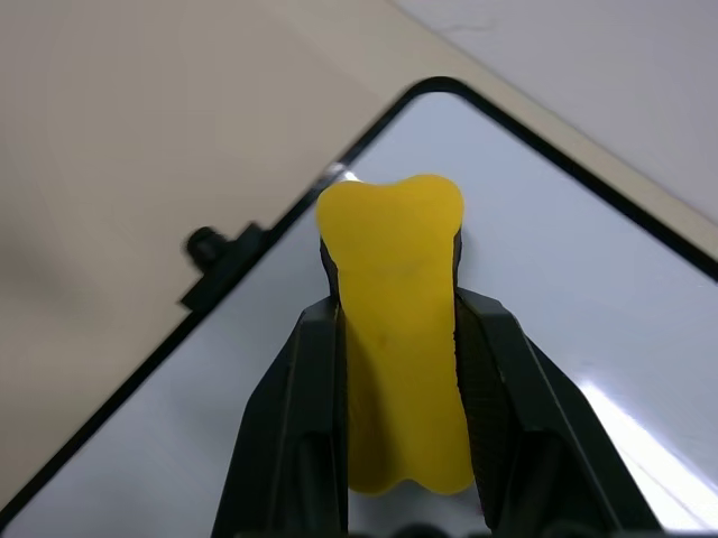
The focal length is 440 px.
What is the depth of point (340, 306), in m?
0.10
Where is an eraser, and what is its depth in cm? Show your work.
Pixel: (397, 336)
Edges: (389, 184), (400, 481)
Apparent size = √((400 - 389)² + (481 - 184)²) = 297 px
True size ≈ 6.5 cm
Depth = focal length · true size / apparent size = 440 · 6.5 / 297 = 9.6 cm
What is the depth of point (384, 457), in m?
0.09
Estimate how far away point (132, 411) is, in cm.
11.5
